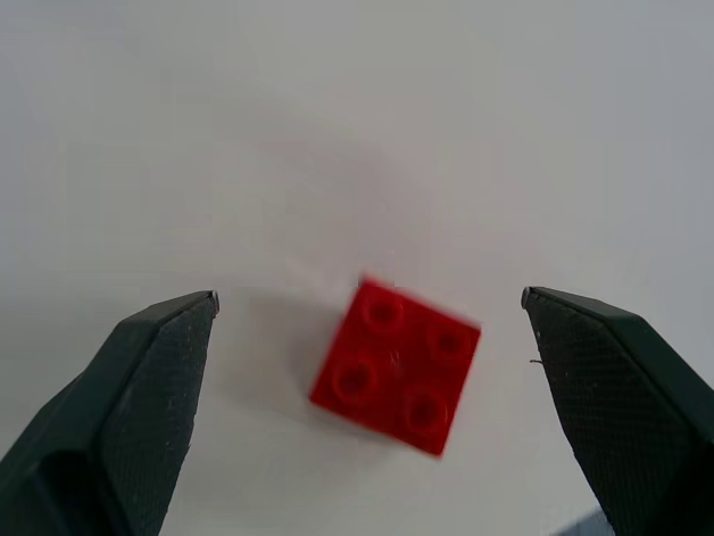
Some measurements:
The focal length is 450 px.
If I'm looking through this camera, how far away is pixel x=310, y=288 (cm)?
It's roughly 13.8 centimeters from the lens.
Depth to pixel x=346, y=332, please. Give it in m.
Roughly 0.106 meters.
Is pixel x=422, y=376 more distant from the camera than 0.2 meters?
No
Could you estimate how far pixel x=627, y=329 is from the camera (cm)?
I'd say 7.2 centimeters.
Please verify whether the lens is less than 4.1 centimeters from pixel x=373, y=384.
No
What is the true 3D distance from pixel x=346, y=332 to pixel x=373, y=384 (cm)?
Straight line: 1.3 centimeters.
